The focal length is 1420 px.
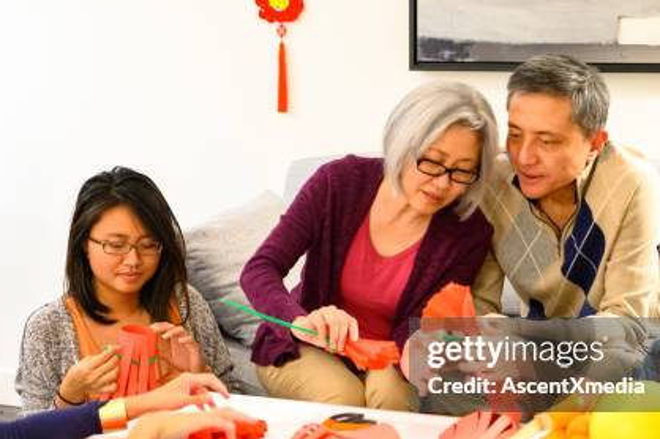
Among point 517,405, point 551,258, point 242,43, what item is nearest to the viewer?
point 517,405

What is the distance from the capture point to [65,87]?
4360 mm

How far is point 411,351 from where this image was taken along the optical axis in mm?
2649

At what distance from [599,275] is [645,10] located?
104 cm

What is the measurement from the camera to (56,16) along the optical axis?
4.35 meters

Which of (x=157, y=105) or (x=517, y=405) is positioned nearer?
(x=517, y=405)

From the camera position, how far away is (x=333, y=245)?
2.87 m

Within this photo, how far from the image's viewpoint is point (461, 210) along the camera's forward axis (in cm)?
278

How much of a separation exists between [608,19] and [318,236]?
1.14 metres

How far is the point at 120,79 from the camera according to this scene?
427 cm

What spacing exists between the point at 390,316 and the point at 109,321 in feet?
1.87

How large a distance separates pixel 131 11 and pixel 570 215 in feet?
6.24

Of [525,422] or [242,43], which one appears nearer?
[525,422]

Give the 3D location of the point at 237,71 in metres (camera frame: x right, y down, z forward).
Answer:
(-0.27, -0.43, 4.11)

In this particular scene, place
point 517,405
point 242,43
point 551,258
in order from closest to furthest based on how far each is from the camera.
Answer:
point 517,405, point 551,258, point 242,43

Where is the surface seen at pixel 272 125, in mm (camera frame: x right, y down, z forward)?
(-165, -269, 4074)

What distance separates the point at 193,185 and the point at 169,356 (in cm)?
148

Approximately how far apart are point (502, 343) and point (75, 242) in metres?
0.90

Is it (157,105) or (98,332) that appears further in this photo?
(157,105)

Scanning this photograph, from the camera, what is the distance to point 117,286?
283cm

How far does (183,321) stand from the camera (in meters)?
2.95

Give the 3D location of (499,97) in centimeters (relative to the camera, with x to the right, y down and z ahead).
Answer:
(45, -32, 376)

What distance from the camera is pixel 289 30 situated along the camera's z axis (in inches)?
158
